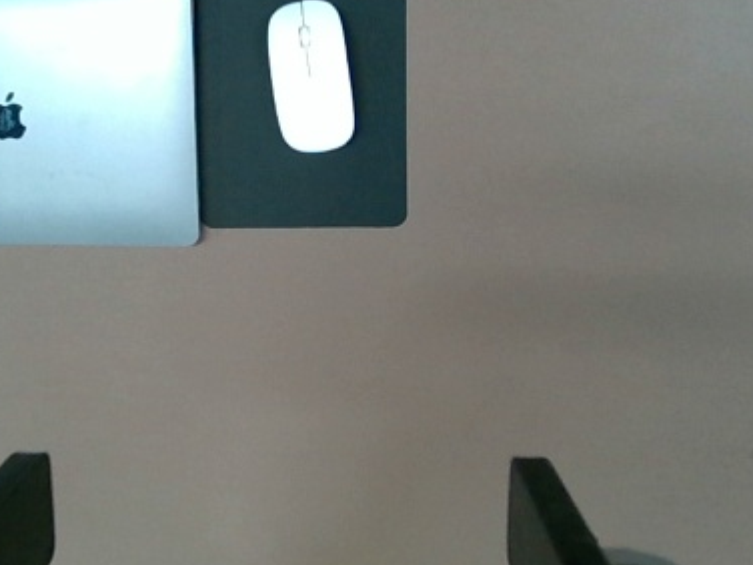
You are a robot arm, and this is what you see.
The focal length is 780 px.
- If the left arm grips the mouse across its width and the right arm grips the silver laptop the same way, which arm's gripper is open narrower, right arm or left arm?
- left arm
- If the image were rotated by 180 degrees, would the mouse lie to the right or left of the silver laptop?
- left
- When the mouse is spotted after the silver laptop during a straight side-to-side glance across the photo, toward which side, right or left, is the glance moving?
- right
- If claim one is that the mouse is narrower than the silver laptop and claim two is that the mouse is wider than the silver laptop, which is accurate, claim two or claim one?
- claim one
